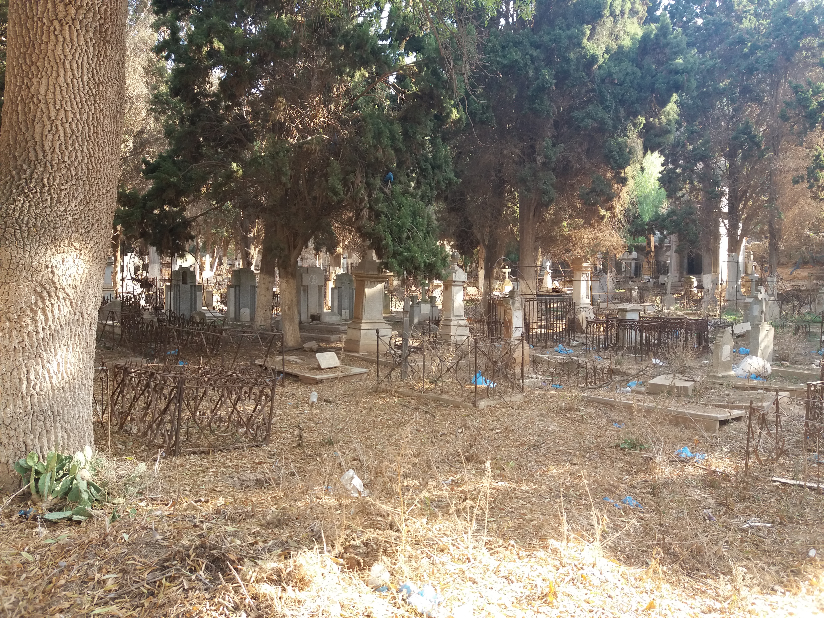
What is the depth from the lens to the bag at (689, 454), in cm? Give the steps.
Edges: (676, 450), (706, 457)
Actual size parallel to the image plane: about 26.9 cm
Size in the image = sqrt((706 - 676)^2 + (457 - 450)^2) = 31 px
Focal length: about 670 px
Distance from the camera = focal length * actual size / size in the image = 670 * 26.9 / 31 = 581.4 cm
